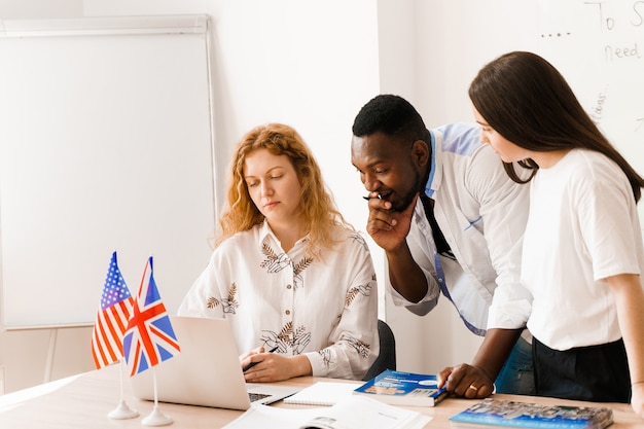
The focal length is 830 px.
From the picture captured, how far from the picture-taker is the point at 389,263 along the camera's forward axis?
8.06 ft

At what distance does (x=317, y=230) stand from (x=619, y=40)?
4.18 ft

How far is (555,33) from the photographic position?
2.96m

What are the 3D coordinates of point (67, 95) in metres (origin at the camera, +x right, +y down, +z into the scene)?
(-1.02, -0.48, 3.33)

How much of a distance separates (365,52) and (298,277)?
1102 mm

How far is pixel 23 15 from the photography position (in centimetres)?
350

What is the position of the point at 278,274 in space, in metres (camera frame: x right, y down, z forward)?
(-0.13, 0.18, 2.44)

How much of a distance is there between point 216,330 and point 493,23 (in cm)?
189

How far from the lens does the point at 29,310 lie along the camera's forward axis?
3.27 m

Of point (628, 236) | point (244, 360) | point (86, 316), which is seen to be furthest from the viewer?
point (86, 316)

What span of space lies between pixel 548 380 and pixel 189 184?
6.32ft

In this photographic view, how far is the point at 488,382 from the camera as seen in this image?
1846mm

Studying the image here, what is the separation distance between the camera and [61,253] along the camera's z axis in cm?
330

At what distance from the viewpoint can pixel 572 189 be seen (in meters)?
1.68

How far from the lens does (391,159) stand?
213 centimetres

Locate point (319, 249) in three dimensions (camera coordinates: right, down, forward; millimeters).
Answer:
(-8, 103, 2453)

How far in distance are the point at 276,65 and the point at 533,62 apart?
1.78 metres

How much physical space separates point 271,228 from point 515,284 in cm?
81

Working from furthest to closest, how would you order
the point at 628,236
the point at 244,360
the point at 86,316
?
1. the point at 86,316
2. the point at 244,360
3. the point at 628,236

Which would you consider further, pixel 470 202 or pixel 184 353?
pixel 470 202

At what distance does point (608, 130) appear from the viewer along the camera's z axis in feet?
9.45

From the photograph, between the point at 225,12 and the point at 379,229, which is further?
the point at 225,12

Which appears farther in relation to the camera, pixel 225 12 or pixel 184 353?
pixel 225 12
